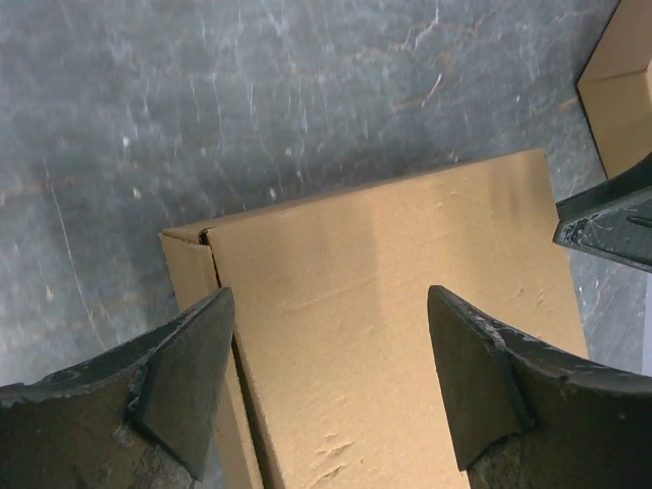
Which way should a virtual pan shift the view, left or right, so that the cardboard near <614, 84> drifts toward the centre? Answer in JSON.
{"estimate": "right"}
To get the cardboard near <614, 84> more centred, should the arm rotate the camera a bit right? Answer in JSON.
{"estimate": "yes"}
